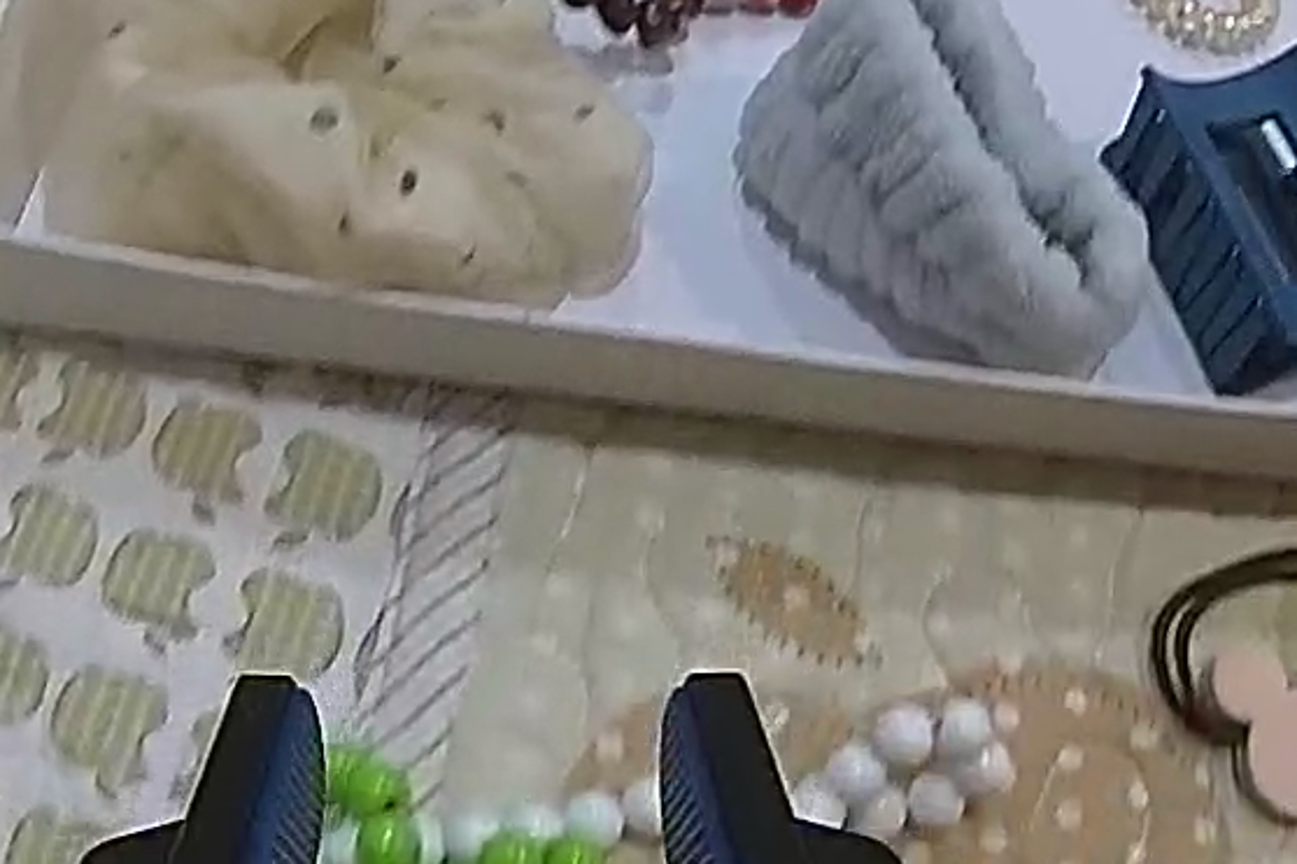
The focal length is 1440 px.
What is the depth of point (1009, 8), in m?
0.307
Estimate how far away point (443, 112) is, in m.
0.246
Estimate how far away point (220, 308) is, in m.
0.237
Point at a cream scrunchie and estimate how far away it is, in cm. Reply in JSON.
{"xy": [322, 85], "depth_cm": 23.7}
